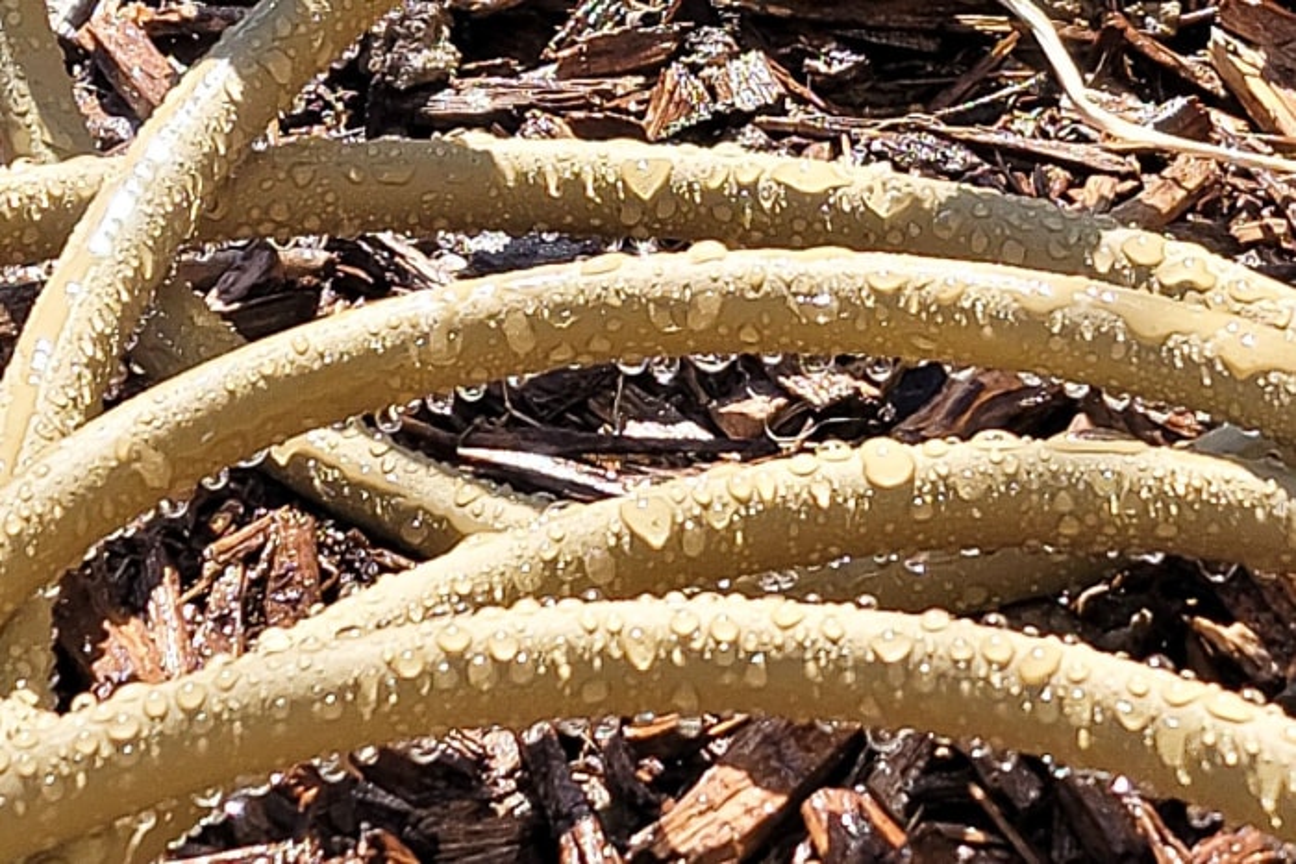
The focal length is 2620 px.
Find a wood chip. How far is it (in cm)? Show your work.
Pixel: (619, 52)
Endpoints: (554, 69), (682, 39)
Apparent size = sqrt((682 - 554)**2 + (69 - 39)**2) = 131 px
Physical size ~ 2.8 cm
Distance = focal length * physical size / apparent size = 2620 * 2.8 / 131 = 56.0 cm
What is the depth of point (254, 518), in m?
0.49
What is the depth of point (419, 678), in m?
0.40
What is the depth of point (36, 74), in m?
0.50
